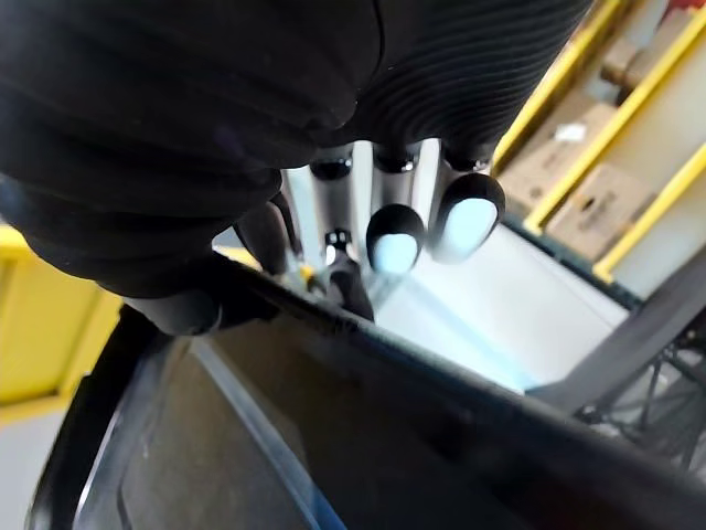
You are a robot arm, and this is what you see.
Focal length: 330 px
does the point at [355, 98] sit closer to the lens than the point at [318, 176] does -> Yes
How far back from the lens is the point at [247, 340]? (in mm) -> 110
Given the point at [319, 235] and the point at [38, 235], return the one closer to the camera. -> point at [38, 235]
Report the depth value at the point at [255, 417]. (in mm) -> 104
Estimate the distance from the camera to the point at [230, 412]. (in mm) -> 110
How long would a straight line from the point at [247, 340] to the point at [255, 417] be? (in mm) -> 24
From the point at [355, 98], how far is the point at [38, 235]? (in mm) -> 63
